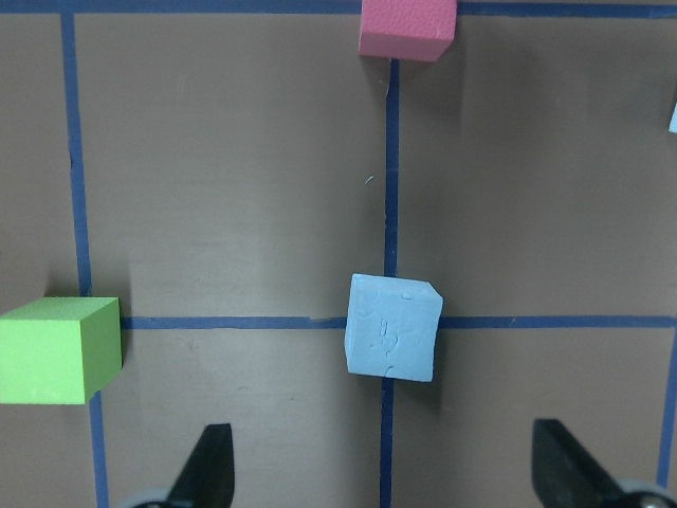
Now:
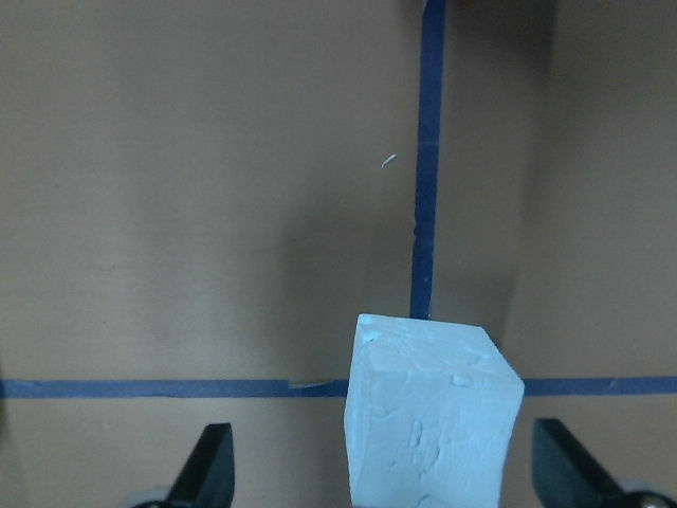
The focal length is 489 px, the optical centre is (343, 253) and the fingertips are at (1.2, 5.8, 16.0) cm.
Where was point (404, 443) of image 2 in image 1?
[377, 333]
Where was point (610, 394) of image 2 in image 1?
[514, 327]
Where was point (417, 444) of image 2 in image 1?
[385, 334]
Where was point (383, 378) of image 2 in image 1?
[364, 293]
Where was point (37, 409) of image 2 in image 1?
[152, 336]
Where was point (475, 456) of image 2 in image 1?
[417, 342]
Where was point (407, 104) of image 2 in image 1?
[379, 147]
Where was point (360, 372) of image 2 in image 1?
[352, 296]
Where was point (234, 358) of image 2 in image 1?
[276, 303]
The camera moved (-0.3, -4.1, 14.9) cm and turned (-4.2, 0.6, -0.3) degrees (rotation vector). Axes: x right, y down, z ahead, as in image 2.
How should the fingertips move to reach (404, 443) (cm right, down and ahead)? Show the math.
In image 1: (377, 333)
Lens distortion: small
Corrected for the turn = (377, 333) rotated by (4.2, -0.6, 0.3) degrees = (371, 297)
Parallax in y = 297 - 443 = -146 px
Pixels from centre = 297 - 253 = 44 px
Depth = (focal length * move down - pixels from centre * move ahead) / parallax = (489 * (-4.1) - 44 * 14.9) / (-146) = (-2004.9 - 655.6) / (-146) = -2660.5 / (-146) = 18.2 cm
Right of the camera = (x - centre x) * depth / focal length = (404 - 343) * 18.2 / 489 = 2.3 cm
Down from the camera = (y - centre y) * depth / focal length = (443 - 253) * 18.2 / 489 = 7.1 cm
Offset = (right, down, depth) - fingertips = (2.3, 7.1, 18.2) - (1.2, 5.8, 16.0) = (1.1, 1.3, 2.2) cm
Between the fingers? no
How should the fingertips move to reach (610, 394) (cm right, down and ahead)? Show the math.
In image 1: (514, 327)
Lens distortion: small
Corrected for the turn = (514, 327) rotated by (4.2, -0.6, 0.3) degrees = (507, 291)
Parallax in x = 507 - 610 = -103 px
Pixels from centre = 507 - 343 = 164 px
Depth = (focal length * move right - pixels from centre * move ahead) / parallax = (489 * (-0.3) - 164 * 14.9) / (-103) = (-146.7 - 2443.6) / (-103) = -2590.3 / (-103) = 25.1 cm
Right of the camera = (x - centre x) * depth / focal length = (610 - 343) * 25.1 / 489 = 13.7 cm
Down from the camera = (y - centre y) * depth / focal length = (394 - 253) * 25.1 / 489 = 7.2 cm
Offset = (right, down, depth) - fingertips = (13.7, 7.2, 25.1) - (1.2, 5.8, 16.0) = (12.5, 1.4, 9.1) cm
Between the fingers? no
